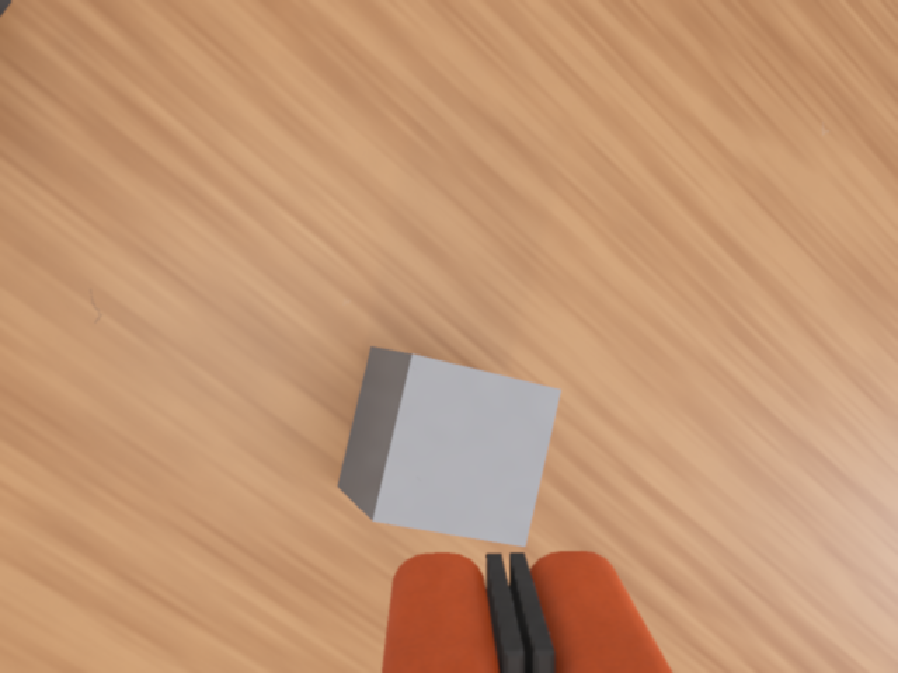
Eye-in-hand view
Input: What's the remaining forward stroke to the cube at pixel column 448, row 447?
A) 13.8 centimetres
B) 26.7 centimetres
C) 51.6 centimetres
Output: A)
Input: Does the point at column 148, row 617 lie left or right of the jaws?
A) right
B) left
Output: B)
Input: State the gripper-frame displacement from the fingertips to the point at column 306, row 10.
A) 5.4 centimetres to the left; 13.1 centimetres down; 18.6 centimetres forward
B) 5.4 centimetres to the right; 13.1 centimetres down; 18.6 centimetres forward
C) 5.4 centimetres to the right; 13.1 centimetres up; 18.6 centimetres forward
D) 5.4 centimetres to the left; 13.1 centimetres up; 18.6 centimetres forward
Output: D)
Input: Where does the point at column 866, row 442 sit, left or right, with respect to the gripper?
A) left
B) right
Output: B)
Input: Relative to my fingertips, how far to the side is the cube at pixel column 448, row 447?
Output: 0.6 centimetres to the left.
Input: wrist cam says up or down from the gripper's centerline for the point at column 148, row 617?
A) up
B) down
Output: B)
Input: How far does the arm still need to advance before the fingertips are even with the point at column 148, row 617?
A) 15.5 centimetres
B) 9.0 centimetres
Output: A)
